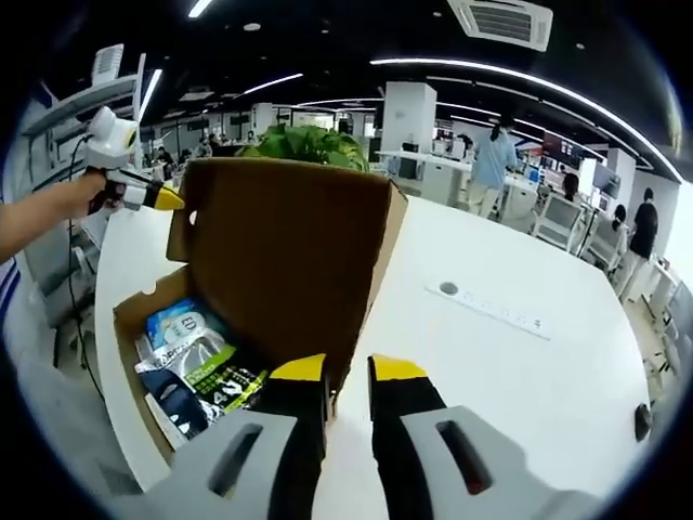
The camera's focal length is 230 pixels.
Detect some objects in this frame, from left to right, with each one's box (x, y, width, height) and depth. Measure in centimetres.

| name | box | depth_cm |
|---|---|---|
| black and green packet | [135, 327, 134, 112] | 17.1 |
| blue and white packet | [146, 298, 81, 54] | 24.3 |
| green leafy plant | [236, 123, 132, 49] | 48.8 |

